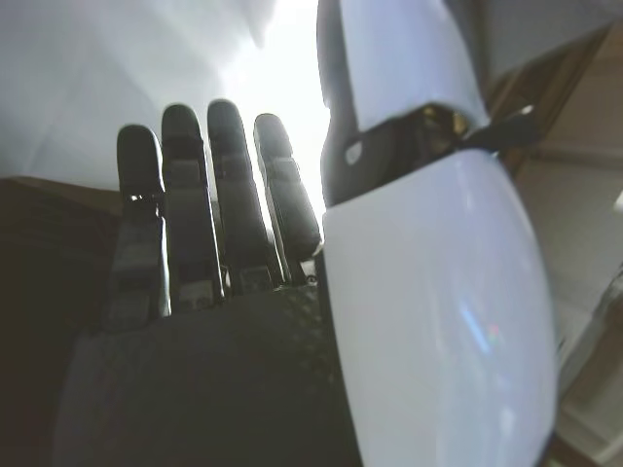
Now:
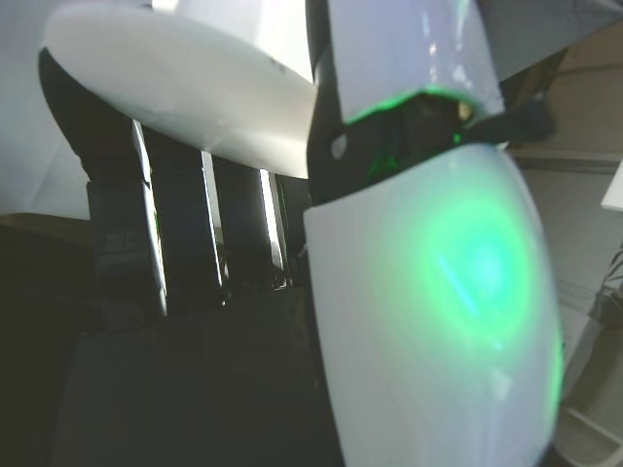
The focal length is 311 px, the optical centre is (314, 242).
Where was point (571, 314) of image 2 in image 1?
[575, 313]
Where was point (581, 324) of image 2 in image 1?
[583, 322]
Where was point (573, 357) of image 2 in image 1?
[573, 354]
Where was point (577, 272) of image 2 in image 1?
[584, 271]
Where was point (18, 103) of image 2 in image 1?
[9, 99]
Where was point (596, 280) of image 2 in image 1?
[603, 281]
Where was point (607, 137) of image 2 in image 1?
out of view
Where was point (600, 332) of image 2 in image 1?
[603, 333]
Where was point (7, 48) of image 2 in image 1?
out of view
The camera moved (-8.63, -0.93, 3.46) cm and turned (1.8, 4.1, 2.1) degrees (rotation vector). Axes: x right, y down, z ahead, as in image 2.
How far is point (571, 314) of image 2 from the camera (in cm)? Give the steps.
In image 1: (575, 313)
Lens distortion: too large to triangulate
Estimated depth ≈ 121.0 cm
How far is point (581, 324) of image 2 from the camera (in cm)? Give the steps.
In image 1: (583, 322)
Lens distortion: too large to triangulate
Estimated depth ≈ 117.0 cm
